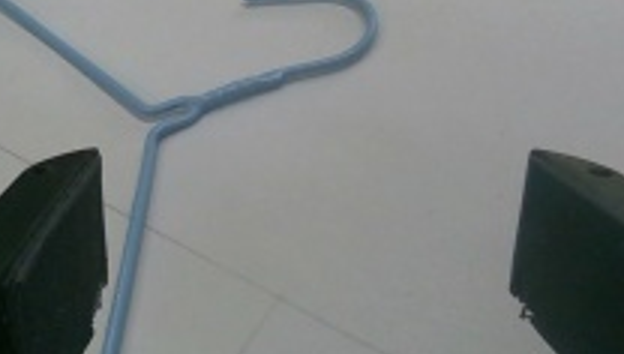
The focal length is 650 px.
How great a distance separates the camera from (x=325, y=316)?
0.189 metres

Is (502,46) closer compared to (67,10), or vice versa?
(502,46)

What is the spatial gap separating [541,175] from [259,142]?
0.474 ft

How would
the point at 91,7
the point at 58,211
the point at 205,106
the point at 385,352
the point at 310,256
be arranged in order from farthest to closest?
1. the point at 91,7
2. the point at 205,106
3. the point at 310,256
4. the point at 385,352
5. the point at 58,211

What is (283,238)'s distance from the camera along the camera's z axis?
206mm

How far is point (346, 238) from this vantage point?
0.204 meters

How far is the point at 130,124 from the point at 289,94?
62mm

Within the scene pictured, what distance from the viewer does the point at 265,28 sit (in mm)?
270

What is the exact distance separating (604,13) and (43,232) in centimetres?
23.5

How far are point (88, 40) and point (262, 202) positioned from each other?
12.4cm

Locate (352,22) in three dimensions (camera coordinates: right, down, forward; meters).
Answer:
(0.016, -0.063, 0.266)

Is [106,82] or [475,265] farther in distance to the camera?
[106,82]

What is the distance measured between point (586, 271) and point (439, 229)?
0.114m

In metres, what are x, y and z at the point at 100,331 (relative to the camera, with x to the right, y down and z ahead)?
(-0.064, 0.047, 0.193)

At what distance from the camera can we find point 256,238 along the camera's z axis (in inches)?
8.17

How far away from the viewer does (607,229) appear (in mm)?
84

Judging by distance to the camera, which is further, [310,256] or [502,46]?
[502,46]

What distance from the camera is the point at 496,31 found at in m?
0.253

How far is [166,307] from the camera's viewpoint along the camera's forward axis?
196mm

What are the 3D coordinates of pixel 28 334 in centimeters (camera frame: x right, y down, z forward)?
(-3.2, 1.8, 7.1)

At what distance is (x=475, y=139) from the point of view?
0.731ft

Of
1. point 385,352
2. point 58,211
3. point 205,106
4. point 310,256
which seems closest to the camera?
point 58,211

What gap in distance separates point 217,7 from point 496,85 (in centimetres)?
12.3
